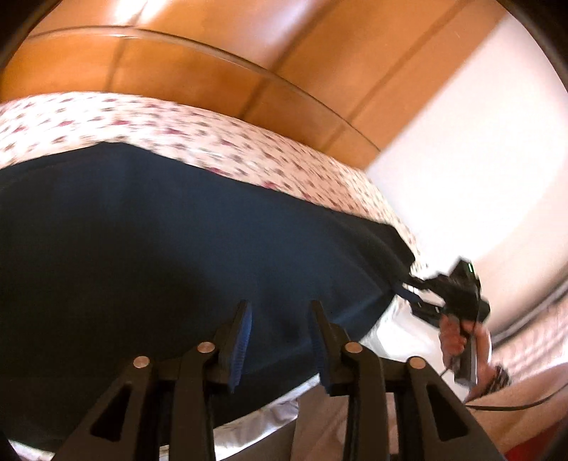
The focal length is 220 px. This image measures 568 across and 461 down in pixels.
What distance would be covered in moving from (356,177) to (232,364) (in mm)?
860

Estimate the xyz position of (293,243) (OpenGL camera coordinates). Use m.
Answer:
(0.016, 0.001, -0.236)

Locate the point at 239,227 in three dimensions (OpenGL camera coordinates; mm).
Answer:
(-38, 17, -206)

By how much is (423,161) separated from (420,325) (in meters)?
0.806

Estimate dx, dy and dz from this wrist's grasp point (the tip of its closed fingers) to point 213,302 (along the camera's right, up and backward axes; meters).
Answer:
(-0.047, -0.006, -0.016)

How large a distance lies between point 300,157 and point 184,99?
34.6 centimetres

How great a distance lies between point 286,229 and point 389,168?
39.32 inches

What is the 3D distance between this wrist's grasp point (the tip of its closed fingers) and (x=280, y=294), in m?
0.057

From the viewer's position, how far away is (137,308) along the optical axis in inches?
4.37

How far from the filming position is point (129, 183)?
15.3 cm

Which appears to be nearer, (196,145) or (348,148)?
(196,145)

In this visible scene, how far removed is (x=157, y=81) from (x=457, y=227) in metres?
1.239

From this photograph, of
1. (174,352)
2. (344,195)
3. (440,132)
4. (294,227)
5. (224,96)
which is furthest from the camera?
(440,132)

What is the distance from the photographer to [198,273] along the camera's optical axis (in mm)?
153

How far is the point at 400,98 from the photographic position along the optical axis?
26.09 inches

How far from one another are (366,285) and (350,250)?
56 mm

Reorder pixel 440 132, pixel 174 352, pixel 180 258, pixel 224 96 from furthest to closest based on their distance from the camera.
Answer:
1. pixel 440 132
2. pixel 224 96
3. pixel 180 258
4. pixel 174 352

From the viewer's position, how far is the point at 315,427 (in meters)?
0.225

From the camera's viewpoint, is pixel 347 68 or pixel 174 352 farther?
pixel 347 68

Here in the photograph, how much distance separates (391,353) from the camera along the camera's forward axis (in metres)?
1.036

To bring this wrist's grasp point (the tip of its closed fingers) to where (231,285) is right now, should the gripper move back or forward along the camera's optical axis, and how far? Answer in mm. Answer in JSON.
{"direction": "forward", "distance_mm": 34}

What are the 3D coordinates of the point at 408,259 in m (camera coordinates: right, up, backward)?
(0.310, -0.036, -0.456)

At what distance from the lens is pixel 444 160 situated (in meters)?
0.766

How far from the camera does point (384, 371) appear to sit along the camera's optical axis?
6.5 centimetres

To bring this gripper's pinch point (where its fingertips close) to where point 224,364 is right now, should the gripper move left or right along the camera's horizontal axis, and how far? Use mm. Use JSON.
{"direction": "left", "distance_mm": 20}

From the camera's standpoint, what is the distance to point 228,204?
8.43 inches

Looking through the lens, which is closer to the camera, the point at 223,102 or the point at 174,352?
the point at 174,352
